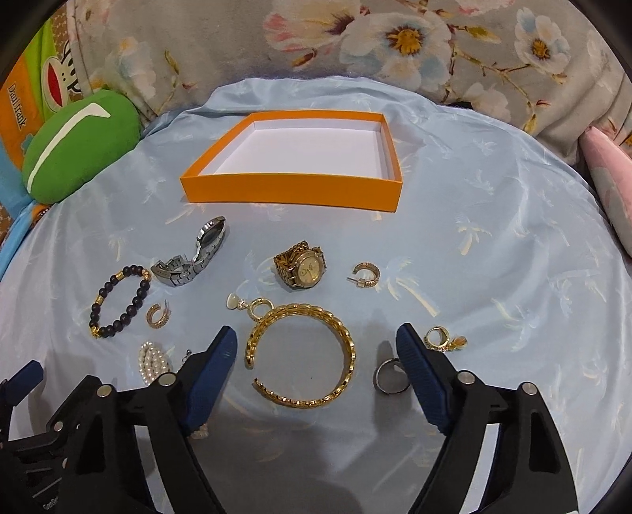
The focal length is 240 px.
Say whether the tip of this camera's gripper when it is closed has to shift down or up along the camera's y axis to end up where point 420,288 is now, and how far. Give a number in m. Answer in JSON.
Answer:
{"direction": "up", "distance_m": 0.022}

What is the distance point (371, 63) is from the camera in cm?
34.3

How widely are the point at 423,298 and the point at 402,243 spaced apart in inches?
1.98

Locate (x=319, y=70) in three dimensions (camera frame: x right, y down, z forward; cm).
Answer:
(0.4, -38.4, 36.9)

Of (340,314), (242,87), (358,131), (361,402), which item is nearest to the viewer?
(361,402)

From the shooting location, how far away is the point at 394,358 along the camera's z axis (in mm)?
124

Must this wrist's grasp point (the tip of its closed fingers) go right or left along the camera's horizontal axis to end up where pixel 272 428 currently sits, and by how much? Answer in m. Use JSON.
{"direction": "left", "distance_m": 0.023}

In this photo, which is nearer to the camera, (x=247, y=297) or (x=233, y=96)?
(x=247, y=297)

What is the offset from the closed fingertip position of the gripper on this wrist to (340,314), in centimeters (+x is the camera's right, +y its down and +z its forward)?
(1.2, -0.8, 1.3)

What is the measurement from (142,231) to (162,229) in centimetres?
2.8

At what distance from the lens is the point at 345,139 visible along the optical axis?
1.005ft

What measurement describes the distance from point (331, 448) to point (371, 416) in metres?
0.025

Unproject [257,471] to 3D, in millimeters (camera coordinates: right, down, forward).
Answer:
(-29, 98, 84)

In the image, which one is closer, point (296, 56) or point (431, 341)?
point (431, 341)

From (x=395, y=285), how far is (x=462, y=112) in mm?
446

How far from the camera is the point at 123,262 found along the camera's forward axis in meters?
0.173

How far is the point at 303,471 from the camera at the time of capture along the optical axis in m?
0.085

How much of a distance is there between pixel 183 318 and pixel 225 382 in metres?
0.053

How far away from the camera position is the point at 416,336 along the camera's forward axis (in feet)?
0.318

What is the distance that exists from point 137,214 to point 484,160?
1.476ft

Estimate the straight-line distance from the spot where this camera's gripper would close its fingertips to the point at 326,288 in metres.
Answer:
0.035

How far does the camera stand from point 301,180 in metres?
0.194

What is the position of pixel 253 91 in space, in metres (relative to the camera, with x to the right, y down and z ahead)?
(-0.119, -0.324, 0.361)

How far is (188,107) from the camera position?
42.4 centimetres

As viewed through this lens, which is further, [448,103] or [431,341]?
[448,103]

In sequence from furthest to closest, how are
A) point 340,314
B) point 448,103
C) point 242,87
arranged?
1. point 448,103
2. point 242,87
3. point 340,314

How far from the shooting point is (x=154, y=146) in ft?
1.102
